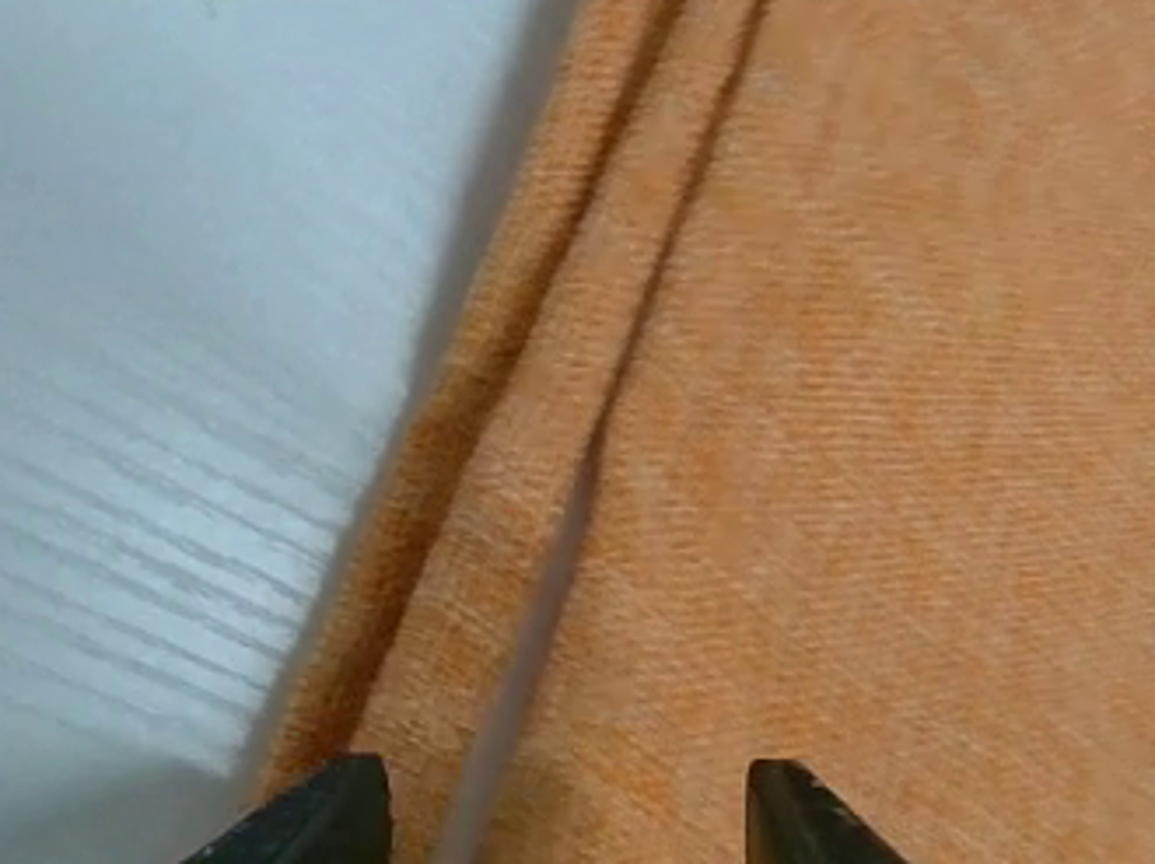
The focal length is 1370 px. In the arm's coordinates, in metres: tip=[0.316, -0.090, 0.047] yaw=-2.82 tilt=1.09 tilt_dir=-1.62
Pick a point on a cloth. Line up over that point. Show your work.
Cloth: pixel (1114, 271)
Going straight down, the gripper lands at: (518, 786)
Error right in the picture ≈ 0.131 m
Error up in the picture ≈ 0.092 m
Picture right, in the arm's axes = (cos(yaw), sin(yaw)) = (cos(-2.82), sin(-2.82)) = (-0.949, -0.316)
Picture up, in the arm's axes = (-sin(yaw), cos(yaw)) = (0.316, -0.949)
Move = error right × picture right + error up × picture up = 0.131 × (-0.949, -0.316) + 0.092 × (0.316, -0.949) = (-0.095, -0.129) m
Target = tip + move = (0.316, -0.090) + (-0.095, -0.129) = (0.221, -0.219) m
Distance to move = √((-0.095)² + (-0.129)²) = 0.160 m
Lined up to begin with (within 0.02 m)? 0.160 ≥ 0.02, so no
